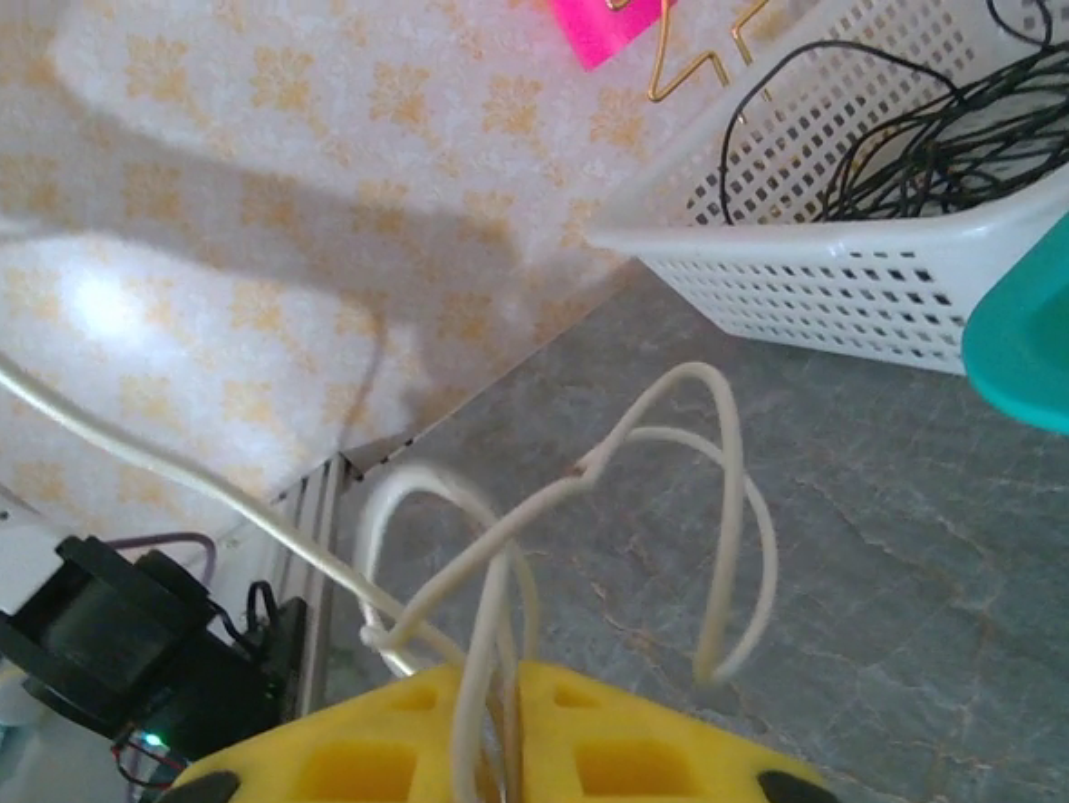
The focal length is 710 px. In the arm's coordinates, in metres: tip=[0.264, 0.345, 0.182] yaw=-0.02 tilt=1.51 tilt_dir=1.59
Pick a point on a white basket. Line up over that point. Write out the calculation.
White basket: at (877, 289)
Where the gripper would land: below the picture
Gap right in the picture ≈ 0.114 m
Gap up in the picture ≈ 0.190 m
Picture right, in the arm's axes = (cos(yaw), sin(yaw)) = (cos(-0.02), sin(-0.02)) = (1.000, -0.020)
Picture up, in the arm's axes = (-sin(yaw), cos(yaw)) = (0.020, 1.000)
Move = gap right · picture right + gap up · picture up = 0.114 · (1.000, -0.020) + 0.190 · (0.020, 1.000) = (0.118, 0.188) m
New position = tip + move = (0.264, 0.345) + (0.118, 0.188) = (0.382, 0.533) m
Length of the move = √(0.118² + 0.188²) = 0.222 m
Lined up already (within 0.02 m)? 0.222 ≥ 0.02, so no
